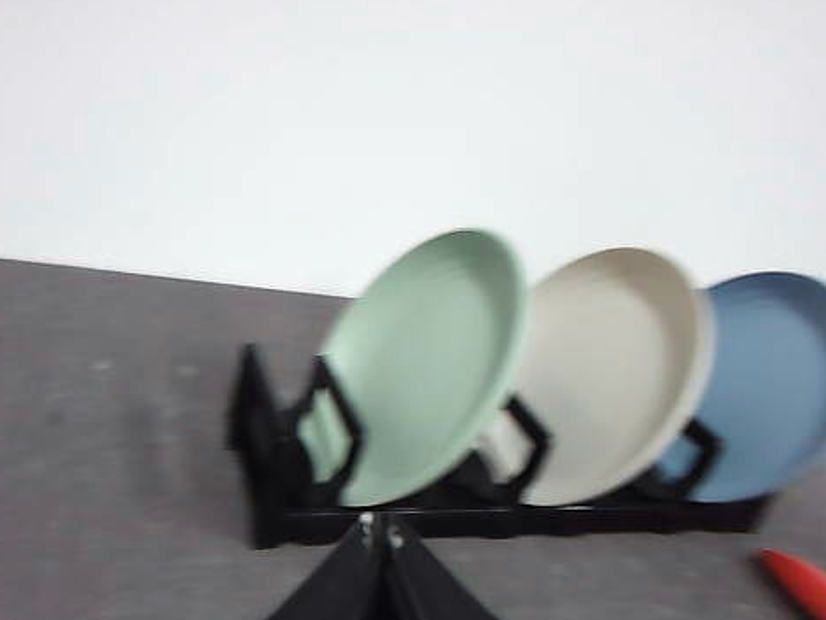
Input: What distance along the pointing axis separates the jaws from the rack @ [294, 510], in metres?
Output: 0.308 m
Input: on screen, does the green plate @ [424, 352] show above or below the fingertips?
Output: above
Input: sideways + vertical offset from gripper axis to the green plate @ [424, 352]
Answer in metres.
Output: right: 0.030 m, down: 0.097 m
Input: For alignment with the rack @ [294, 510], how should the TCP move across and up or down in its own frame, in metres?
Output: left: 0.052 m, down: 0.170 m
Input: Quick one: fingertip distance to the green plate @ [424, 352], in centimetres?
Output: 40.4 cm
